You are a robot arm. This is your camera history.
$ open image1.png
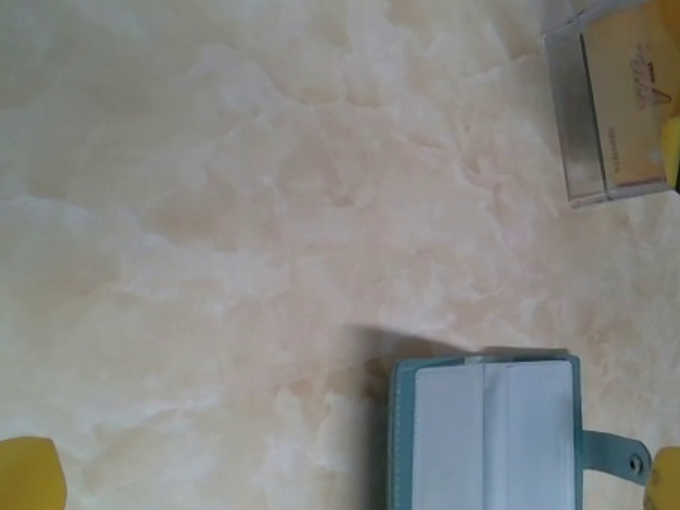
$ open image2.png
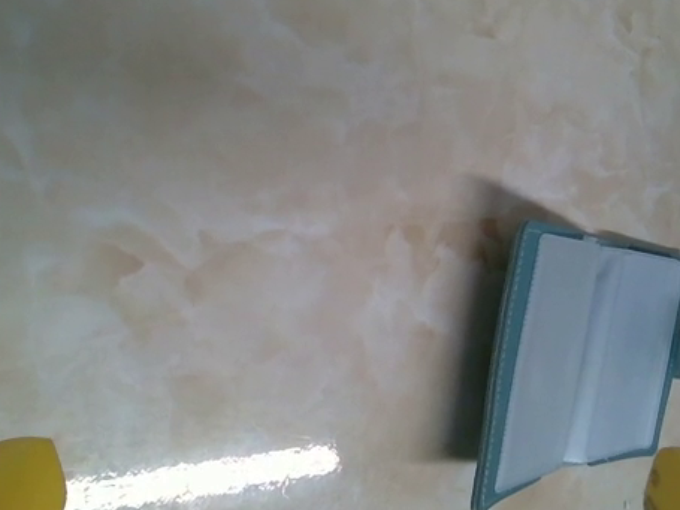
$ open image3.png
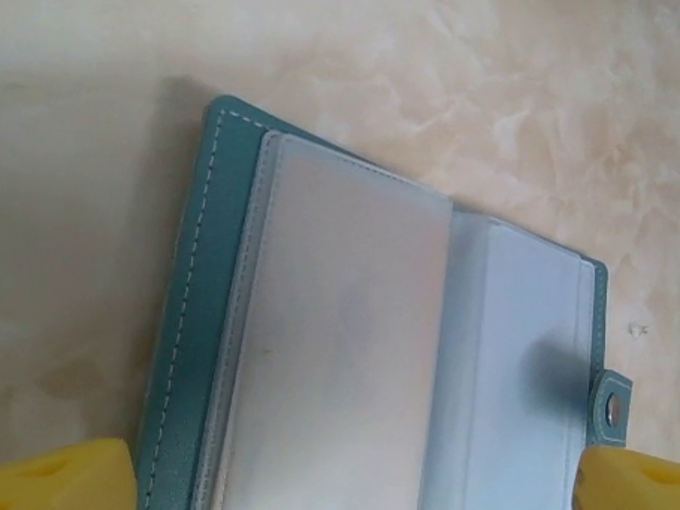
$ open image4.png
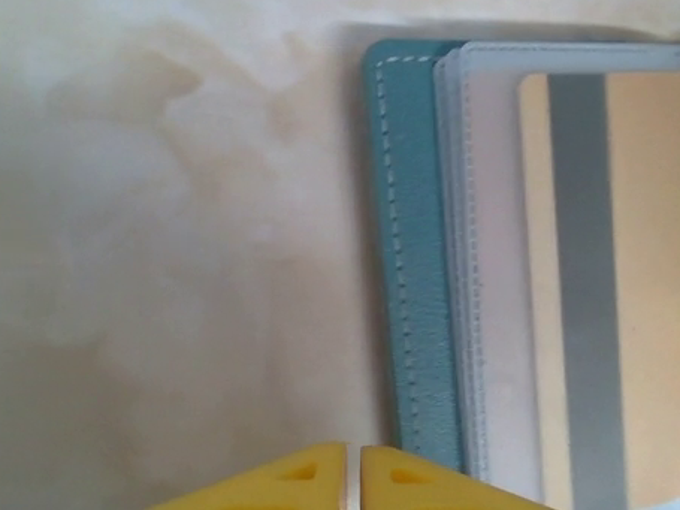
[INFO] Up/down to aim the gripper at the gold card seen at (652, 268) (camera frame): up
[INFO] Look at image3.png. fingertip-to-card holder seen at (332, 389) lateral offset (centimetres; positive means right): -0.5
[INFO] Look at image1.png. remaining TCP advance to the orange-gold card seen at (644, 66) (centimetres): 24.5
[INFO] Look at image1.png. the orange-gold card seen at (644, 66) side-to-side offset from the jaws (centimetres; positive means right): +14.9
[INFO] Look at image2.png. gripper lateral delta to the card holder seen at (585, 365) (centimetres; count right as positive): +9.9
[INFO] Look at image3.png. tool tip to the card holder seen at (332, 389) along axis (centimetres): 3.6
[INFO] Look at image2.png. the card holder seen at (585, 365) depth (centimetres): 25.1
